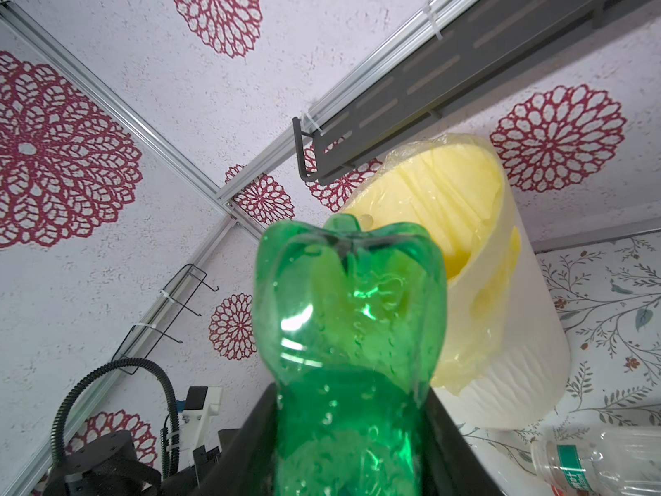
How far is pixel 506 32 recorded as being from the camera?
0.272 metres

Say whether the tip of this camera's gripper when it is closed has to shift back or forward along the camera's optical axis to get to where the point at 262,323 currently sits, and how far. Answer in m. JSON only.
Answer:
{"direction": "back", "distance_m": 0.022}

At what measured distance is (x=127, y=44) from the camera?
0.575m

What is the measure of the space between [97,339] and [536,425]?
2.640ft

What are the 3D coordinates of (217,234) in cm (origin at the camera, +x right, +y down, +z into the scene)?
(-31.3, -3.6, 80.4)

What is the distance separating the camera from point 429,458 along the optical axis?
0.070 metres

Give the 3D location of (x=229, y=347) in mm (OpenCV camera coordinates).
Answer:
(-274, 255, 787)

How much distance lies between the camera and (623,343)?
33.2 centimetres

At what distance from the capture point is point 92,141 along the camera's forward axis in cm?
67.8

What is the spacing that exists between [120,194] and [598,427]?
0.954 meters

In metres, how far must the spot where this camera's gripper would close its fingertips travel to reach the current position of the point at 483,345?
0.180

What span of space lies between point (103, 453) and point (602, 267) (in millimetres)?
673

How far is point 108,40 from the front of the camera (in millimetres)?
585

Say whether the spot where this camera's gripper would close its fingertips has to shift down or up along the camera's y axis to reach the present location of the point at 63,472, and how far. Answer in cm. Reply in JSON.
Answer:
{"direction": "down", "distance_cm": 14.8}

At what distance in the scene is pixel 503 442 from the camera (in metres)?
0.364

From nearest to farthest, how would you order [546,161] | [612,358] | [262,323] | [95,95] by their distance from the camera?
[262,323]
[612,358]
[546,161]
[95,95]

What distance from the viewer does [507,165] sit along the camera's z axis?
0.449 meters

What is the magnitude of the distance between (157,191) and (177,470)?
1.995ft

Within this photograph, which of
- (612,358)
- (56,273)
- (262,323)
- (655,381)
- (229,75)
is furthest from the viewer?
(56,273)

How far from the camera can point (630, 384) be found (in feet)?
1.011

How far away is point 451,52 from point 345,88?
6.47 inches

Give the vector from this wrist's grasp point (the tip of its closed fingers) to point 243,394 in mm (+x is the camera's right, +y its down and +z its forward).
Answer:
(-240, 329, 693)

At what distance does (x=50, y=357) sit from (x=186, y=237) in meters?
0.331

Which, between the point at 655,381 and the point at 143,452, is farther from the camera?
the point at 143,452

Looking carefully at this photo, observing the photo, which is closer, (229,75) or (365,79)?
(365,79)

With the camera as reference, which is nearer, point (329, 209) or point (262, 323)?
point (262, 323)

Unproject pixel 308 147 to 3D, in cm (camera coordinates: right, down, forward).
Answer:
(-4.3, -19.2, 56.5)
